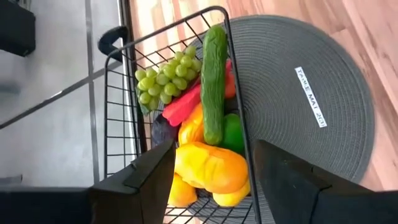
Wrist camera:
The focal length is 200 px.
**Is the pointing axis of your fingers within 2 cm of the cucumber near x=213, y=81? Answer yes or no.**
yes

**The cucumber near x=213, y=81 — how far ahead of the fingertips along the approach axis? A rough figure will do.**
Approximately 17 cm.

